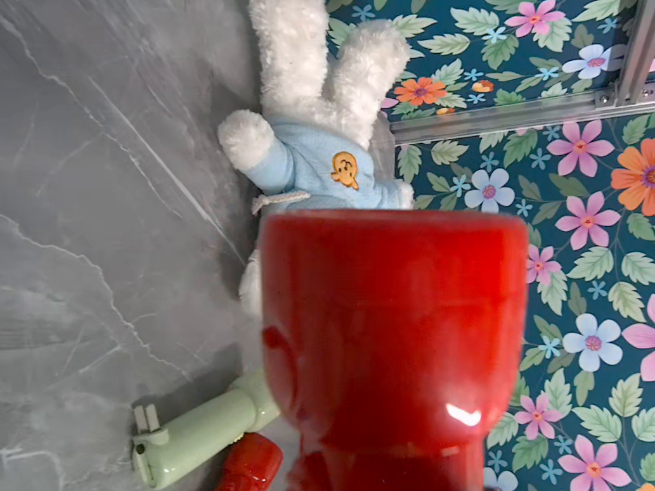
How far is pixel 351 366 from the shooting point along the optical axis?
6.4 cm

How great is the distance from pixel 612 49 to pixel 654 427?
0.54 m

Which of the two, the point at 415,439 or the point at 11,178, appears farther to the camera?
the point at 11,178

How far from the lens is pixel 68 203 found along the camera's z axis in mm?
289

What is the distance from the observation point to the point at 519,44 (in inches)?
22.53

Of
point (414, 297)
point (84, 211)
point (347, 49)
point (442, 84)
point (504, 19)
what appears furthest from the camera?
point (442, 84)

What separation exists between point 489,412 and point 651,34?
60.3cm

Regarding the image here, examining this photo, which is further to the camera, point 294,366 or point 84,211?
point 84,211

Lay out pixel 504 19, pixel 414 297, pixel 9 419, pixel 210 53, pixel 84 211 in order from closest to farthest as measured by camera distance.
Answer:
pixel 414 297
pixel 9 419
pixel 84 211
pixel 210 53
pixel 504 19

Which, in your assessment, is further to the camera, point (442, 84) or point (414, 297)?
point (442, 84)

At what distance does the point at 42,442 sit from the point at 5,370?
45 millimetres

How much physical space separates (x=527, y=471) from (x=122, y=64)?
0.78 m

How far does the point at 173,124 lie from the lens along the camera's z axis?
1.183 ft

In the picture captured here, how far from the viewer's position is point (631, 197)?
2.113ft

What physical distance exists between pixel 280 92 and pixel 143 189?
149mm

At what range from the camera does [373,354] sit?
63mm

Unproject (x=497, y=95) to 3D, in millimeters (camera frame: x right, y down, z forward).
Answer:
(298, -244, 716)

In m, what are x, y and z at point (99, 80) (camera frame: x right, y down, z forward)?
(-0.144, -0.100, 0.312)

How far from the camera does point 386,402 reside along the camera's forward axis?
0.06 m

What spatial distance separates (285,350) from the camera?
2.83 inches

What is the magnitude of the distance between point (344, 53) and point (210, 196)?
0.20 meters

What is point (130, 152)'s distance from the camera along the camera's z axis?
0.33 meters

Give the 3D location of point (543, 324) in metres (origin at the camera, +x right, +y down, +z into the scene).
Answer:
(0.384, 0.133, 0.696)
